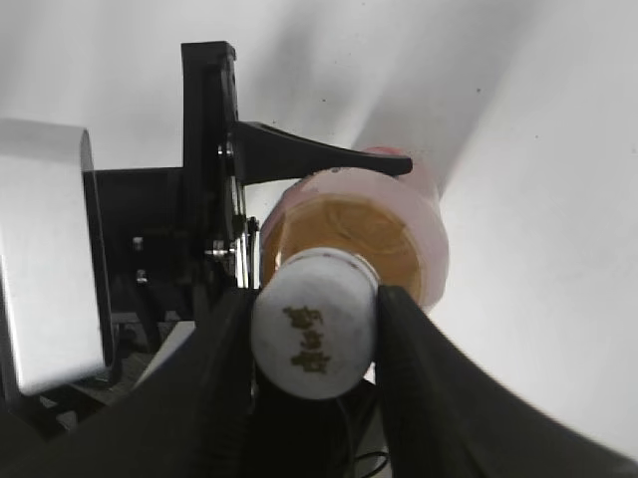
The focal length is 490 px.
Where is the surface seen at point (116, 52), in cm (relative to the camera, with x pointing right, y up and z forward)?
(-14.0, 11.5, 33.6)

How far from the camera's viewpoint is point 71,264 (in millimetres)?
123

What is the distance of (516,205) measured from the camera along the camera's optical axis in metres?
0.302

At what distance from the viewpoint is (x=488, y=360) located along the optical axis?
325 mm

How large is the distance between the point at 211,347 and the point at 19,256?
0.208 ft

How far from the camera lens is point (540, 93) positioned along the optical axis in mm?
286

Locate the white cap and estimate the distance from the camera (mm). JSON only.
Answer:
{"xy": [313, 324], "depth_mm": 104}

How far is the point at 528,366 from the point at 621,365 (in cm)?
5.4

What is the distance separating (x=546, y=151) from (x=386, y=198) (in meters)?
0.186

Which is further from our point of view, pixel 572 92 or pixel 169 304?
pixel 572 92

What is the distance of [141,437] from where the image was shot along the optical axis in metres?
0.064

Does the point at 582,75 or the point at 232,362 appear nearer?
the point at 232,362

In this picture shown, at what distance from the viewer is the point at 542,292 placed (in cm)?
30.9

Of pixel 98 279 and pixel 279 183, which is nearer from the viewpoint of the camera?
pixel 98 279

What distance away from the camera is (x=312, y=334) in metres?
0.104

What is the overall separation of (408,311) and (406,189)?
0.065m

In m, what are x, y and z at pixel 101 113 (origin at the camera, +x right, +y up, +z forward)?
(-0.156, 0.076, 0.349)

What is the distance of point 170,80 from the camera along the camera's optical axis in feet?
1.091
